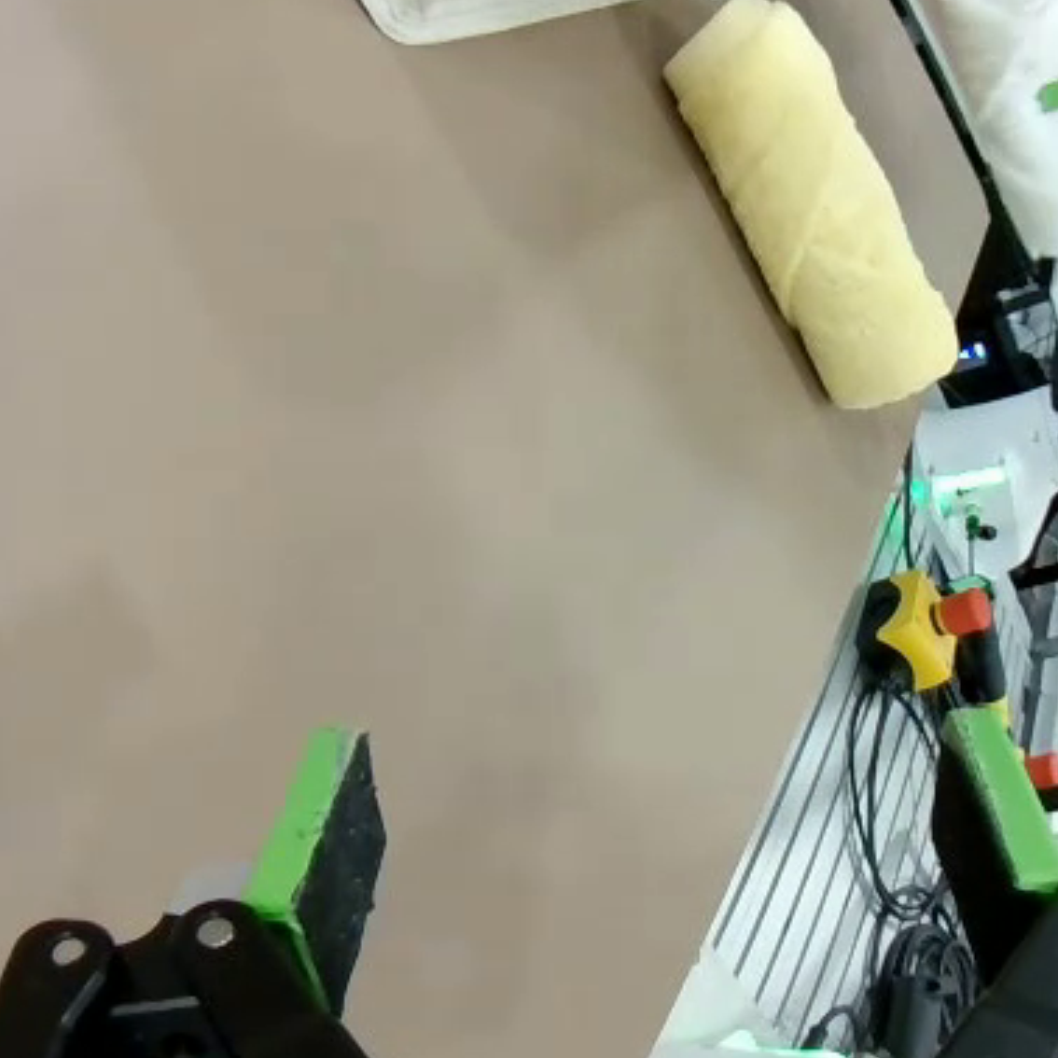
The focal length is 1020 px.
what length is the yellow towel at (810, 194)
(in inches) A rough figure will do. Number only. 9
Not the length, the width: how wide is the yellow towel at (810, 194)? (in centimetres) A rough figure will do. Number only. 8
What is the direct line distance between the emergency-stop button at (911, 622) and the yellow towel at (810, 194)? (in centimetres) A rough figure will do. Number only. 44
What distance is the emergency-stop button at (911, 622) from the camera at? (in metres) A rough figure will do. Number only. 0.82
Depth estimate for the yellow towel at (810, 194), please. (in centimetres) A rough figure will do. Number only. 49
